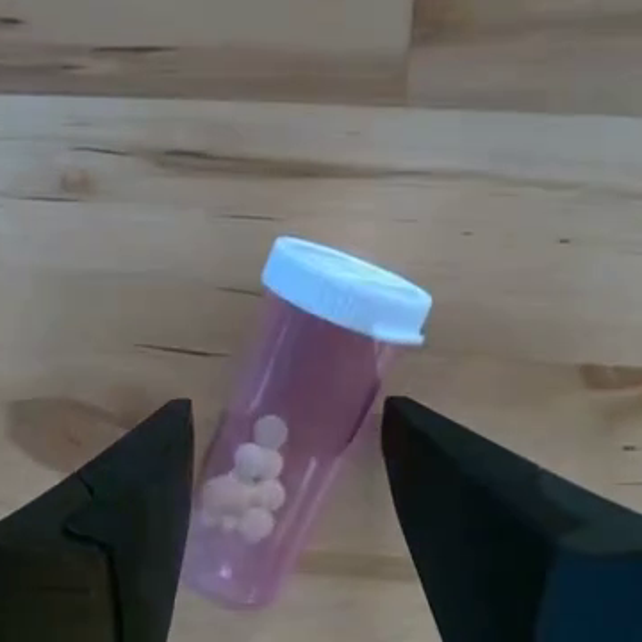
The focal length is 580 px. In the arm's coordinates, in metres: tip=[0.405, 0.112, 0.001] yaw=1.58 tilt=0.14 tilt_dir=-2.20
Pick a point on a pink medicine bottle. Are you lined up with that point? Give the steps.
Pink medicine bottle: pixel (345, 309)
Where the gripper would land: (299, 419)
Gap right in the picture ≈ 0.006 m
Gap up in the picture ≈ 0.024 m
Picture right, in the arm's axes = (cos(yaw), sin(yaw)) = (cos(1.58), sin(1.58)) = (-0.009, 1.000)
Picture up, in the arm's axes = (-sin(yaw), cos(yaw)) = (-1.000, -0.009)
Move = gap right × picture right + gap up × picture up = 0.006 × (-0.009, 1.000) + 0.024 × (-1.000, -0.009) = (-0.024, 0.006) m
Target = tip + move = (0.405, 0.112) + (-0.024, 0.006) = (0.381, 0.118) m
Length of the move = √((-0.024)² + 0.006²) = 0.025 m
Lined up (within 0.02 m)? 0.025 ≥ 0.02, so no
